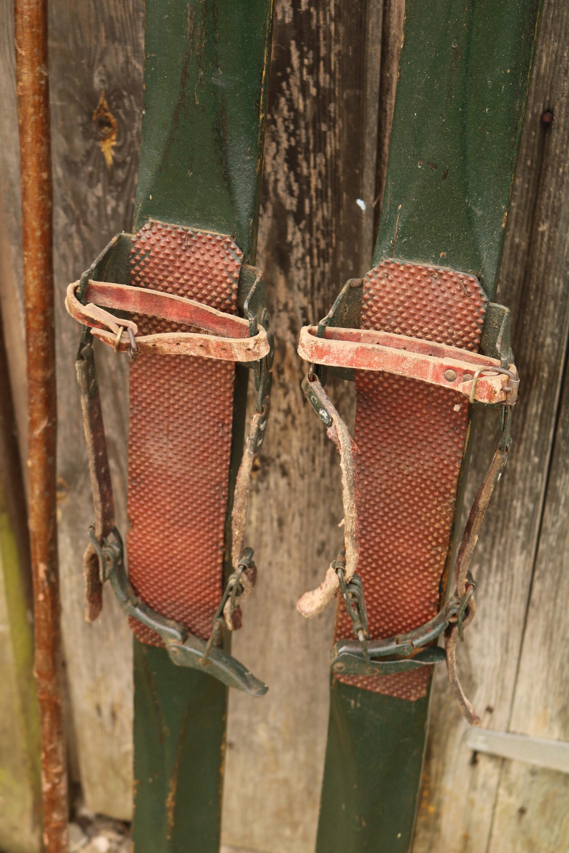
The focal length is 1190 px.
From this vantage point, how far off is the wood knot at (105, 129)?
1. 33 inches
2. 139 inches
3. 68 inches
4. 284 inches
1. 33 inches

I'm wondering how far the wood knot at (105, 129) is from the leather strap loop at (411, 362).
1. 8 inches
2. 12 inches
2. 12 inches

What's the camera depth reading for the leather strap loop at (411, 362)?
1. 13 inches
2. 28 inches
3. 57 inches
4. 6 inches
2. 28 inches

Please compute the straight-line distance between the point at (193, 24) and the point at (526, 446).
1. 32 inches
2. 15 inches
2. 15 inches

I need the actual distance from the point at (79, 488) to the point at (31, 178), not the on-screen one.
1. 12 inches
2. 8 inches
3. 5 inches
1. 12 inches

